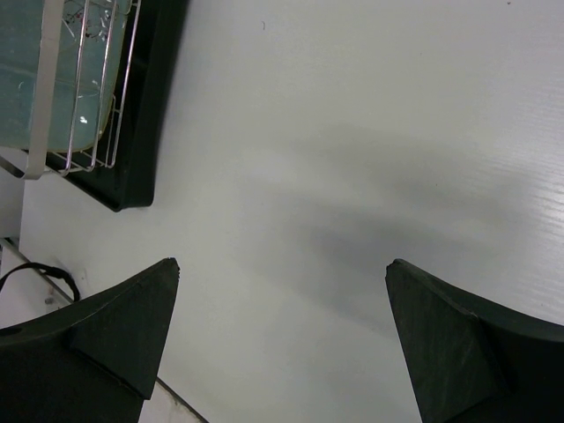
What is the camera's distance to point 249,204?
1.135 feet

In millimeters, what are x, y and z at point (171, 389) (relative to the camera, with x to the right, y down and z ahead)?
(-145, 214, 424)

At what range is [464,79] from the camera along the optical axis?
0.24 metres

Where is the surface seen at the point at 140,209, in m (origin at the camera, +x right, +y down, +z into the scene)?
(-0.190, -0.008, 0.443)

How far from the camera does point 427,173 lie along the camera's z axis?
254mm

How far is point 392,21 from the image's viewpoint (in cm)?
26.3

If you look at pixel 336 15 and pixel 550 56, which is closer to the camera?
pixel 550 56

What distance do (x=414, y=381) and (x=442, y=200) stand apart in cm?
16.2

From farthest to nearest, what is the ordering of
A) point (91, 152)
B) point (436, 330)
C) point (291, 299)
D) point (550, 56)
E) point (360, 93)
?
point (91, 152) > point (291, 299) > point (360, 93) > point (550, 56) > point (436, 330)

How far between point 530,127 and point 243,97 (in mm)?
243

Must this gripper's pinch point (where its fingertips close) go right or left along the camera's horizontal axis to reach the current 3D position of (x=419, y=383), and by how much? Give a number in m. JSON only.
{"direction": "right", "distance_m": 0.047}

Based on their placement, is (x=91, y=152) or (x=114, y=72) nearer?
(x=114, y=72)

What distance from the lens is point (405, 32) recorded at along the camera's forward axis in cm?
25.8

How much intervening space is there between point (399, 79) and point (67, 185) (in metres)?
0.52

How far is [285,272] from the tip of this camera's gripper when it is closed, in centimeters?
17.9

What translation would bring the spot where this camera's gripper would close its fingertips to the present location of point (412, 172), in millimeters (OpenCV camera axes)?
(96, -54, 111)

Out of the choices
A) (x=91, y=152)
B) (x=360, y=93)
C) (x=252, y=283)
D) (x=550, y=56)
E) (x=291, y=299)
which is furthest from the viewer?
(x=91, y=152)

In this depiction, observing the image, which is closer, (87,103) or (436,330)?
(436,330)

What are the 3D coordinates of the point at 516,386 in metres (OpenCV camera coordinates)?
(0.045, 0.033, 0.067)

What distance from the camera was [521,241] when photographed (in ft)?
0.74

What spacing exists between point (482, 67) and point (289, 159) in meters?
0.16

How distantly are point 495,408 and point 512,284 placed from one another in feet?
0.61

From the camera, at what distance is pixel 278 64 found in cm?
32.0

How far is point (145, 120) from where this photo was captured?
38.0cm

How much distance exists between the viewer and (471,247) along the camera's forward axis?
0.24 meters

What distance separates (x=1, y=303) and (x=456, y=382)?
0.87 m

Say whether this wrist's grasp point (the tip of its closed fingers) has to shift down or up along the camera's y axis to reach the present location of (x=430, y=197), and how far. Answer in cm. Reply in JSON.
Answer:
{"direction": "up", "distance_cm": 3.5}
